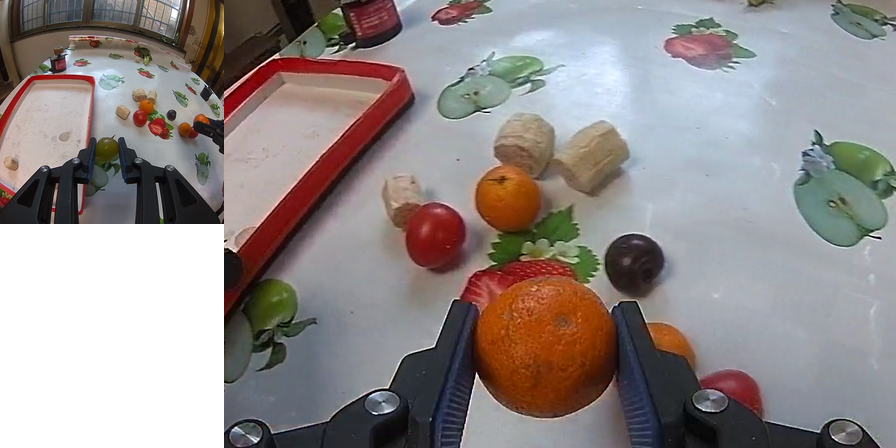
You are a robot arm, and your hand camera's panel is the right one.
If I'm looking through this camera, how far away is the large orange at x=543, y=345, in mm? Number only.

102

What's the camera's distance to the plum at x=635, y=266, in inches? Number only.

8

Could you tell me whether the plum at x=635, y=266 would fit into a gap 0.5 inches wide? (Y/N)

N.

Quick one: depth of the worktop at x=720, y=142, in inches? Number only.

11

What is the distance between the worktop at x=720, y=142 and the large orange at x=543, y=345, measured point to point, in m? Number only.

0.21

